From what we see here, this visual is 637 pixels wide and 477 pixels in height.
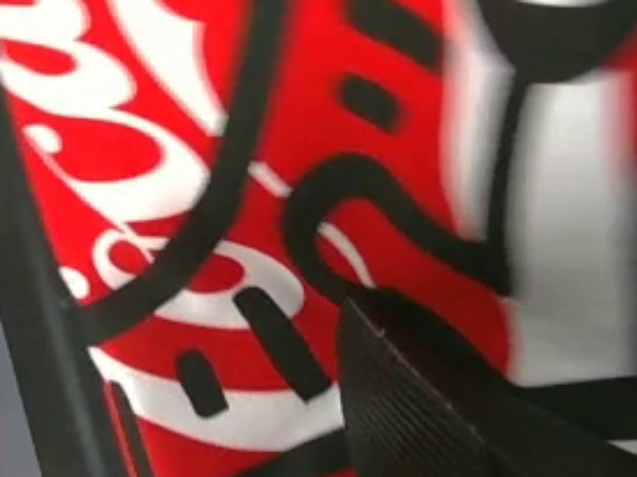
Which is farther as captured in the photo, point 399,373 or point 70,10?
point 70,10

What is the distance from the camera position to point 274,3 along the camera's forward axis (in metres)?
0.129

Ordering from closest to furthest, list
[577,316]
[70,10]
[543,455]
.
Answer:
[543,455]
[577,316]
[70,10]

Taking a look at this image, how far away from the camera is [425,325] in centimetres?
13.0

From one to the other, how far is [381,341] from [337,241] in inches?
0.75

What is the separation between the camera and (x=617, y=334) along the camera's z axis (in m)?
0.112

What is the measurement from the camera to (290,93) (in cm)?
13.3

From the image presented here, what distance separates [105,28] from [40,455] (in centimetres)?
26.3

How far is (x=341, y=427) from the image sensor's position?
0.499 feet

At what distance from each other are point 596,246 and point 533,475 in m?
0.035

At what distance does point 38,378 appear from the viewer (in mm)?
345

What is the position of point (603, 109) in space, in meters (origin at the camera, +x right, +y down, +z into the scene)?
(0.030, -0.014, 0.103)

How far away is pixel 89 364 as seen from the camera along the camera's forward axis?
0.296 meters

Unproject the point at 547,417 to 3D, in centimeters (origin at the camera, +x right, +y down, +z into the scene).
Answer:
(2.3, 1.9, 10.1)

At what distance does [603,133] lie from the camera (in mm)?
104

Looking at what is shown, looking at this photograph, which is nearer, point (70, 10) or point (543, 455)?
point (543, 455)

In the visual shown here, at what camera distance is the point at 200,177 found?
14.8cm

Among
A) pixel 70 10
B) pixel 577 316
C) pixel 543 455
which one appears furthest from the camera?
pixel 70 10

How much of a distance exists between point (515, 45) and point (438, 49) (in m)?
0.011

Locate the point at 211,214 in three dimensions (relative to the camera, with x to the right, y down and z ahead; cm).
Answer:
(-1.8, -0.4, 15.0)

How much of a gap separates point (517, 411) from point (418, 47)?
0.046 m
